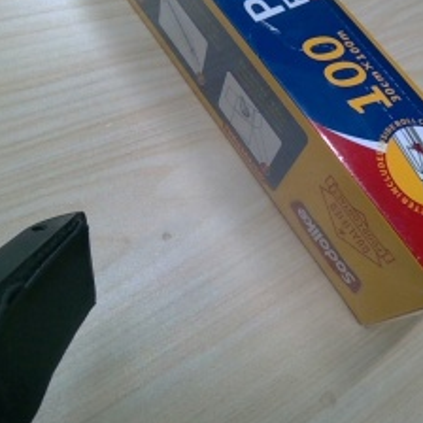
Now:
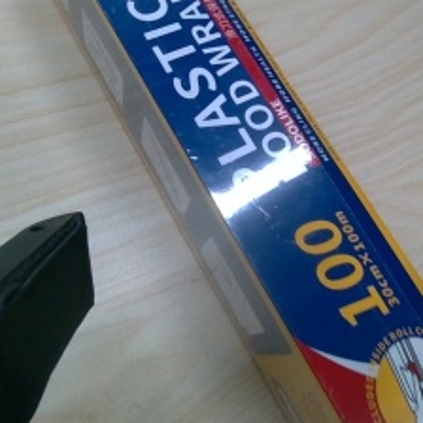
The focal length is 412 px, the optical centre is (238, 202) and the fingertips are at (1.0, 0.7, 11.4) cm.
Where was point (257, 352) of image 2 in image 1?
[274, 185]
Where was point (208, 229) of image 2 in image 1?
[225, 62]
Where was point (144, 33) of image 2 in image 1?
out of view
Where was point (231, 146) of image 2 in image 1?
out of view
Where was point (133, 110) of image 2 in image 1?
out of view
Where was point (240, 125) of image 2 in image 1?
out of view
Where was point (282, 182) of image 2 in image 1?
[288, 8]
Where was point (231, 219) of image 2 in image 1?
[246, 35]
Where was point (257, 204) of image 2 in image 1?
[269, 23]
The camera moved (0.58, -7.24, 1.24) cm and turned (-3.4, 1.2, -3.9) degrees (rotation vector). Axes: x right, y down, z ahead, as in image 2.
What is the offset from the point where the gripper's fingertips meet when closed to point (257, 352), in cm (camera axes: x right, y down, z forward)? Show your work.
In image 1: (274, 185)
Lens distortion: small
Corrected for the turn = (274, 185) rotated by (3.4, -1.2, 3.9) degrees = (267, 163)
Disparity in y = 163 − 352 = -189 px
Pixels from centre = 163 − 202 = -39 px
Depth = (focal length × move down − pixels from centre × move ahead) ÷ disparity = (412 × (-7.24) − (-39) × 1.24) ÷ (-189) = (-2982.88 − (-48.36)) ÷ (-189) = -2934.52 ÷ (-189) = 15.5 cm
Right of the camera = (x − centre x) × depth ÷ focal length = (257 − 238) × 15.5 ÷ 412 = 0.7 cm
Down from the camera = (y − centre y) × depth ÷ focal length = (352 − 202) × 15.5 ÷ 412 = 5.6 cm
From the fingertips = (right, down, depth) − fingertips = (0.7, 5.6, 15.5) − (1.0, 0.7, 11.4) = (-0.3, 4.9, 4.1) cm
If I closed now, would that point be between the fingertips? no
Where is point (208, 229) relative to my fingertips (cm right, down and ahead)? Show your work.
In image 1: (225, 62)
Lens distortion: small
Corrected for the turn = (225, 62) rotated by (3.4, -1.2, 3.9) degrees = (227, 33)
Disparity in y = 33 − 229 = -196 px
Pixels from centre = 33 − 202 = -169 px
Depth = (focal length × move down − pixels from centre × move ahead) ÷ disparity = (412 × (-7.24) − (-169) × 1.24) ÷ (-196) = (-2982.88 − (-209.56)) ÷ (-196) = -2773.32 ÷ (-196) = 14.1 cm
Right of the camera = (x − centre x) × depth ÷ focal length = (208 − 238) × 14.1 ÷ 412 = -1.0 cm
Down from the camera = (y − centre y) × depth ÷ focal length = (229 − 202) × 14.1 ÷ 412 = 0.9 cm
From the fingertips = (right, down, depth) − fingertips = (-1.0, 0.9, 14.1) − (1.0, 0.7, 11.4) = (-2.0, 0.2, 2.7) cm
If I closed now, would that point be between the fingertips? no
